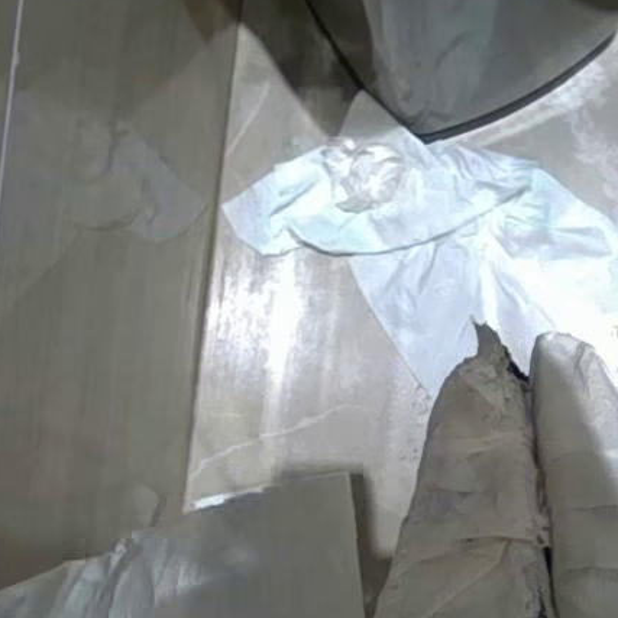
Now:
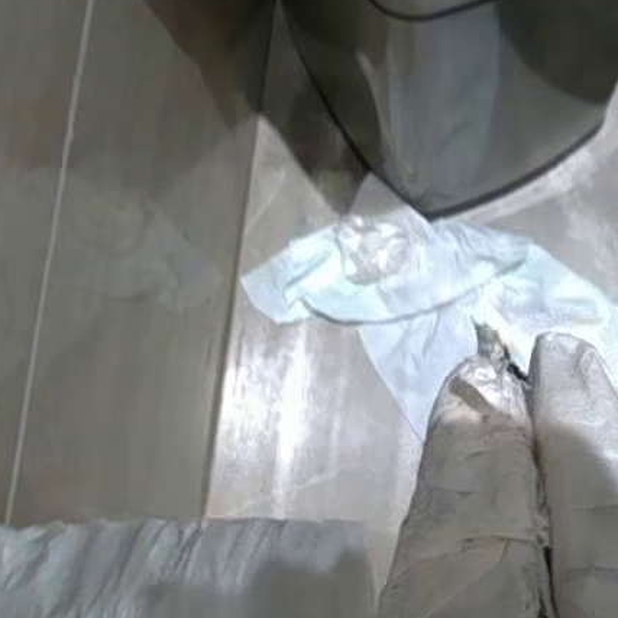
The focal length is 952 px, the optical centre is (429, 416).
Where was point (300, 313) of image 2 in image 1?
[286, 243]
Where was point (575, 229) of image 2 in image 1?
[583, 151]
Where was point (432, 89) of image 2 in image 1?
[429, 1]
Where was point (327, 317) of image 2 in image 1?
[316, 248]
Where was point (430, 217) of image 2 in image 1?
[427, 139]
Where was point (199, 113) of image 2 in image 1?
[170, 22]
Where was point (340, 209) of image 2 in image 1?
[329, 129]
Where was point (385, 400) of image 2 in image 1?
[379, 338]
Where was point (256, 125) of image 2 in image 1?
[236, 35]
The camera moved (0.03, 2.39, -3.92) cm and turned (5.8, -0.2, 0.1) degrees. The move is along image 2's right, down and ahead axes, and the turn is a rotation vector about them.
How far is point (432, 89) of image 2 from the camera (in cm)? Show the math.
In image 1: (429, 1)
Lens distortion: small
Corrected for the turn = (429, 1) rotated by (-5.8, 0.2, -0.1) degrees = (432, 111)
Shift in y = 111 - 89 = 22 px
Pixels from centre = 111 - 416 = -305 px
Depth = (focal length * move down - pixels from centre * move ahead) / shift = (952 * 2.39 - (-305) * (-3.92)) / 22 = (2275.28 - 1195.6) / 22 = 1079.68 / 22 = 49.1 cm
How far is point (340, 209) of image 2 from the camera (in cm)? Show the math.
In image 1: (329, 129)
Lens distortion: small
Corrected for the turn = (329, 129) rotated by (-5.8, 0.2, -0.1) degrees = (334, 232)
Shift in y = 232 - 209 = 23 px
Pixels from centre = 232 - 416 = -184 px
Depth = (focal length * move down - pixels from centre * move ahead) / shift = (952 * 2.39 - (-184) * (-3.92)) / 23 = (2275.28 - 721.28) / 23 = 1554 / 23 = 67.6 cm
